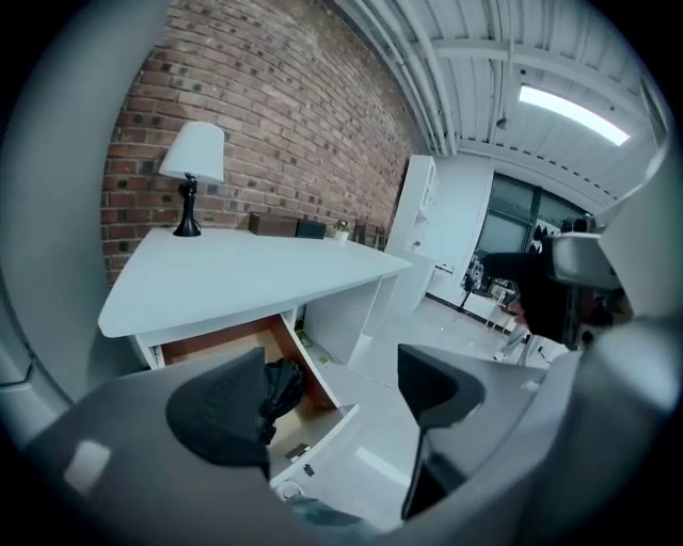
Input: Checking: how far is the spot at (234, 186) from my camera right now? Round it.
Output: 23 inches
Input: What's the camera's distance to the spot at (403, 285)? Round it.
Output: 74 inches
Input: Report the depth value at the spot at (302, 411). Round it.
Output: 12 inches
Input: How far back from the lens is the spot at (489, 269)? Round it.
Output: 87 inches
Input: If I'm looking through this camera, how far away is the spot at (483, 335)? Round it.
Output: 71 inches
Input: Quick check: how far is the spot at (234, 186) from the spot at (311, 401)? Round it.
Output: 33 inches
Input: Which is further into the scene, the spot at (340, 353) or the spot at (311, 401)?
Output: The spot at (340, 353)
Input: What's the straight distance from the spot at (340, 353) over to the spot at (302, 411)? Round it.
Output: 29 inches
